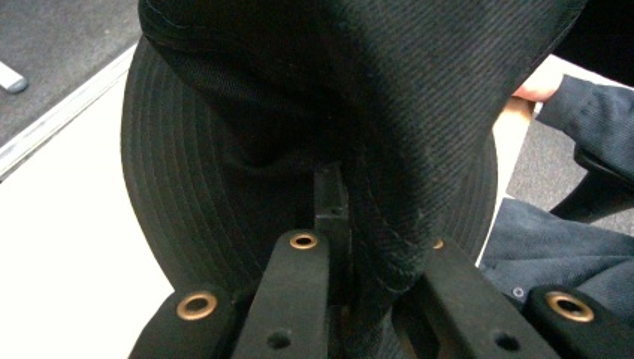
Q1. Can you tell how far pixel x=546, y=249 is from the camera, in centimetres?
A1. 48 cm

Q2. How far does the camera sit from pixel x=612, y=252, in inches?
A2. 18 in

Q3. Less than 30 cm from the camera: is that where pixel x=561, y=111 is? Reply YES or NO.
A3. NO

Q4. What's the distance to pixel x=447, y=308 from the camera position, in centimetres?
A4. 6 cm

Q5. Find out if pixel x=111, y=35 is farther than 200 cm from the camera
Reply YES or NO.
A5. NO

